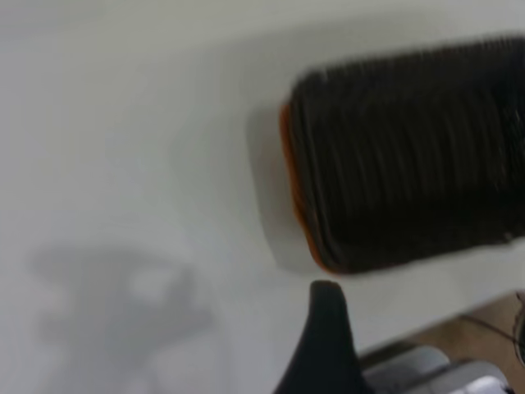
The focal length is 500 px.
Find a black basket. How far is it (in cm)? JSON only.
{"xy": [409, 157], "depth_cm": 54.0}
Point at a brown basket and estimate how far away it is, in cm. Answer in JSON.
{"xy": [394, 164], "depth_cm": 53.5}
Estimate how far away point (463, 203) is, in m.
0.547
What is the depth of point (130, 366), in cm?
52.5
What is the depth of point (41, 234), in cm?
52.0
